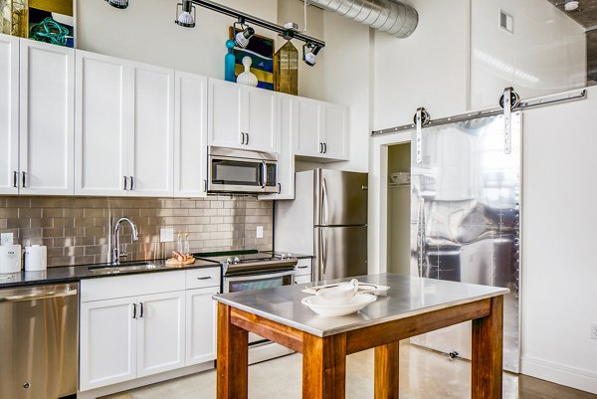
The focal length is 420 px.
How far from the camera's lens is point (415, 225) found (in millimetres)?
4465

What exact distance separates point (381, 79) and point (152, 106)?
8.58ft

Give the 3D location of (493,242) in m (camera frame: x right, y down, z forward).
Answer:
(1.75, 0.39, 3.81)

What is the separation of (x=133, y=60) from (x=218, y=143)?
3.53 feet

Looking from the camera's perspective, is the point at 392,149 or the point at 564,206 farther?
the point at 392,149

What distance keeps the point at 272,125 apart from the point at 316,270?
156 cm

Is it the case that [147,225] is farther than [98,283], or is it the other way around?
[147,225]

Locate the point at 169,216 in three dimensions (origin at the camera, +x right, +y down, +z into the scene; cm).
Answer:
(-124, 16, 405)

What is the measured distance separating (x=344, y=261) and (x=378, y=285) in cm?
195

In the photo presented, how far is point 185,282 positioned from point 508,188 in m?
2.90

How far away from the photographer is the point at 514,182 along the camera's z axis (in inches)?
145

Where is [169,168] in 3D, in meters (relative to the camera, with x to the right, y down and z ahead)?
(-1.12, -0.27, 3.68)

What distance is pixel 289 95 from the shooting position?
454 centimetres

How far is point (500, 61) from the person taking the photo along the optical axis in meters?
4.01

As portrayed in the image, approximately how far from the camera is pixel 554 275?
3.47 meters

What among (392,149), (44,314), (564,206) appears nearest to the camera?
(44,314)

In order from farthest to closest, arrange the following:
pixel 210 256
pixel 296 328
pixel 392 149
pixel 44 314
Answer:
pixel 392 149 → pixel 210 256 → pixel 44 314 → pixel 296 328

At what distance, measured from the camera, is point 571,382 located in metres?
3.35

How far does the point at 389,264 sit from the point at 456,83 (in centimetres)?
305

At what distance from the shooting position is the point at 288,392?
3.23m

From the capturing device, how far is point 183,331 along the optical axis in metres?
3.48

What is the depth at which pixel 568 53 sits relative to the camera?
3.77m

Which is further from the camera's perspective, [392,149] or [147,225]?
[392,149]
